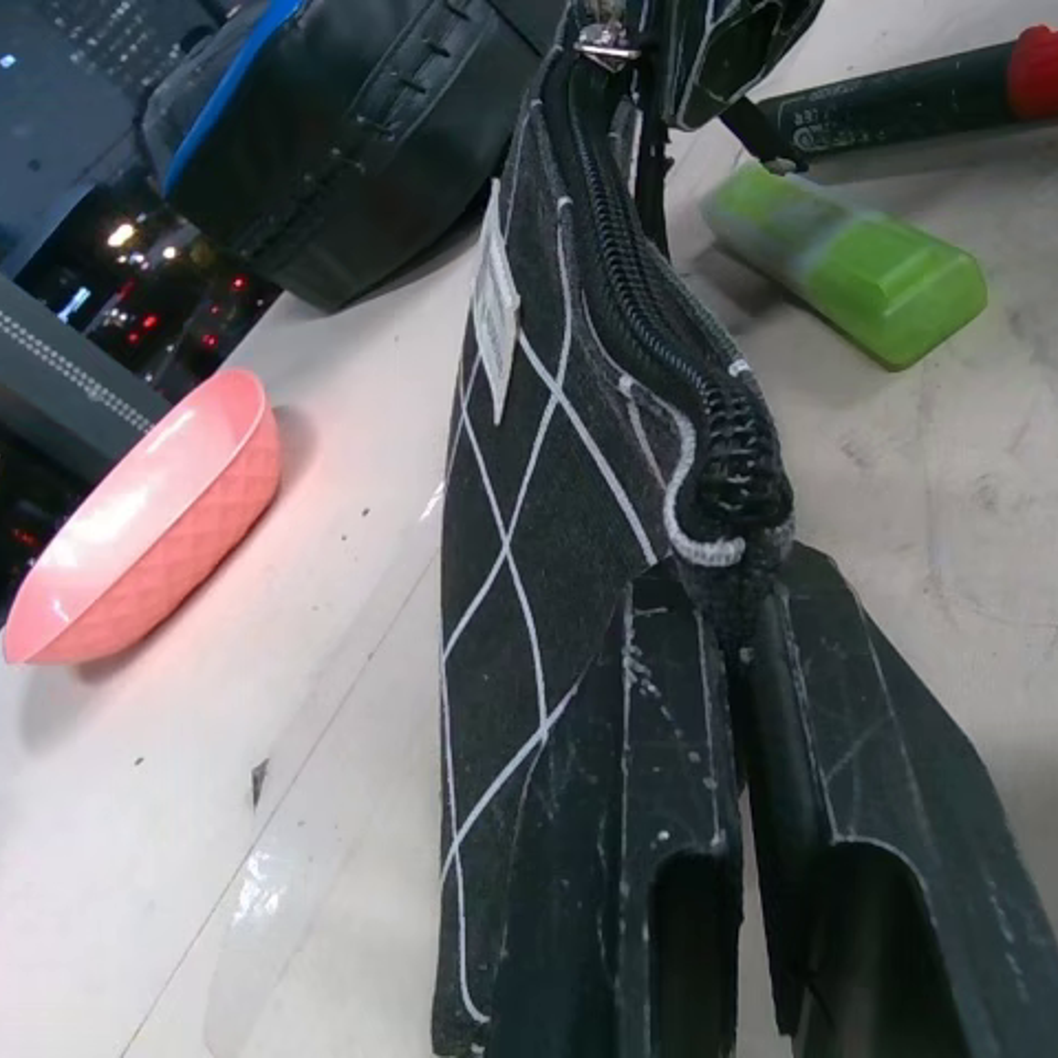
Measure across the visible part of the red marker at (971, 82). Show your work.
Actual span: about 1.8 cm
Edges: (967, 53), (978, 127)
Apparent span = sqrt((978 - 967)^2 + (127 - 53)^2) = 75 px
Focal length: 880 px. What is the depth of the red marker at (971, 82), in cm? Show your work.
Depth = focal length * actual span / apparent span = 880 * 1.8 / 75 = 21.1 cm
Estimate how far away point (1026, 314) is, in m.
0.17
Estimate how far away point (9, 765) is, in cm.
36.5
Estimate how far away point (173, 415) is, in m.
0.43
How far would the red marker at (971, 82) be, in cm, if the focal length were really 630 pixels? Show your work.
Depth = focal length * actual span / apparent span = 630 * 1.8 / 75 = 15.1 cm
